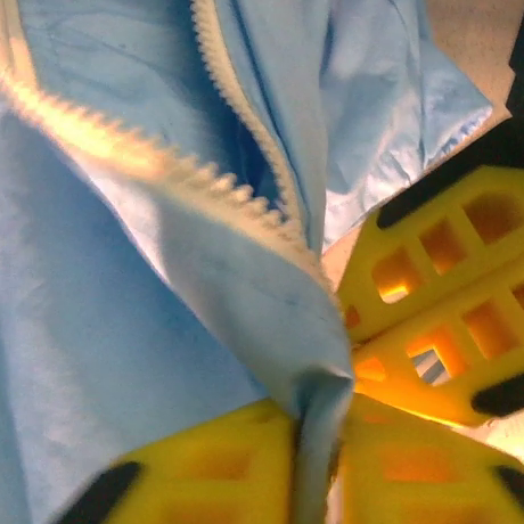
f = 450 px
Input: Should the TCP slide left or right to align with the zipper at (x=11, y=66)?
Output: left
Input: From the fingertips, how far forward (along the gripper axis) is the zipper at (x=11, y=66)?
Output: ~9.5 cm
